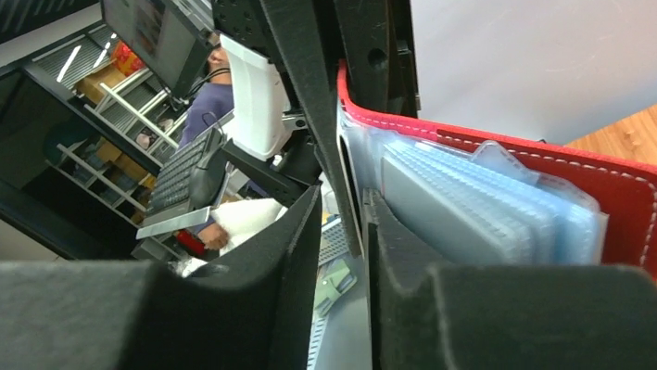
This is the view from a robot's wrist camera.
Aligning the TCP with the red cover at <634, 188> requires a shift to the right.
